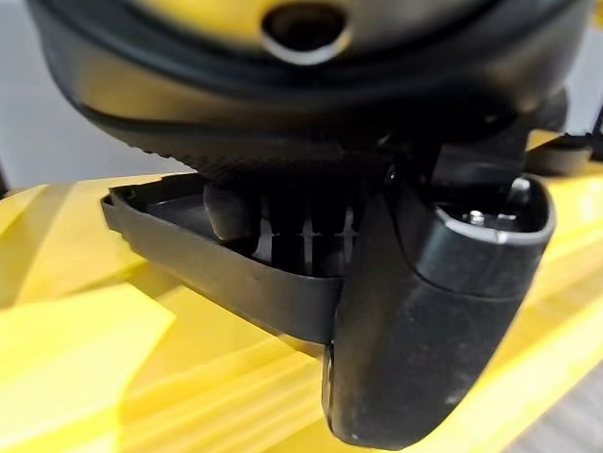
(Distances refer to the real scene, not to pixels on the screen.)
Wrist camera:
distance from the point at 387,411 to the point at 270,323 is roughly 1.8 inches
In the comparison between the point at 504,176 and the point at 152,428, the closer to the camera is the point at 504,176.
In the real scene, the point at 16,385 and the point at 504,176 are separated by 7.5 inches, point to point.
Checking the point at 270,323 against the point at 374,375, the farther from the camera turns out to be the point at 270,323.
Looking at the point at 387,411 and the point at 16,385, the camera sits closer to the point at 387,411.
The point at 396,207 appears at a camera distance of 2.6 inches.
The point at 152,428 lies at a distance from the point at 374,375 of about 4.1 inches.
